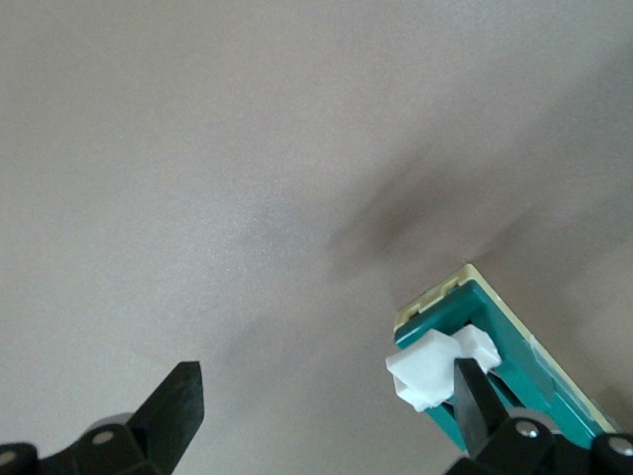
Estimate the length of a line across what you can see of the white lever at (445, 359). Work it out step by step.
Real size ≈ 4.1 cm
Edges: (395, 392), (486, 333)
Apparent size = √((486 − 395)² + (392 − 333)²) = 108 px
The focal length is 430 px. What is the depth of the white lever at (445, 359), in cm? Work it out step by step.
Distance = focal length × real size ÷ apparent size = 430 × 4.1 ÷ 108 = 16.3 cm
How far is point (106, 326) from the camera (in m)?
0.245
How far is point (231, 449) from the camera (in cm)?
25.2
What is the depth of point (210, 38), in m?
0.187
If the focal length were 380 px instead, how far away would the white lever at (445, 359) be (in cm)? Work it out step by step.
Distance = focal length × real size ÷ apparent size = 380 × 4.1 ÷ 108 = 14.4 cm
